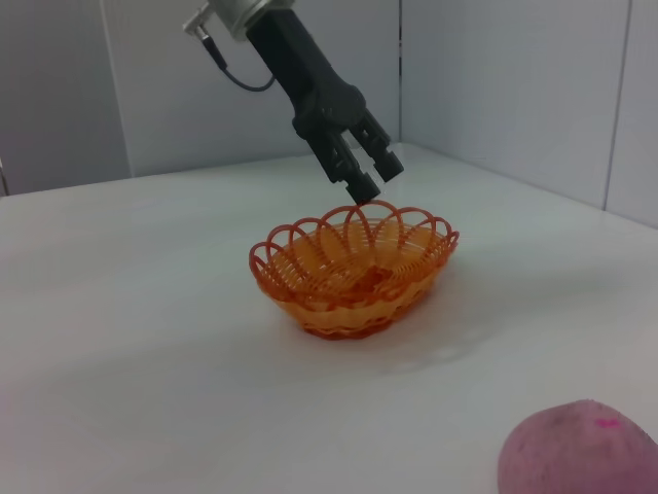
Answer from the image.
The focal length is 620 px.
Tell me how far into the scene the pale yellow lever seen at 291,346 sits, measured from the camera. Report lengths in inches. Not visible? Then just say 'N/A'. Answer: N/A
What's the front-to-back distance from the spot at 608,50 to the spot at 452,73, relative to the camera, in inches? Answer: 8.5 in
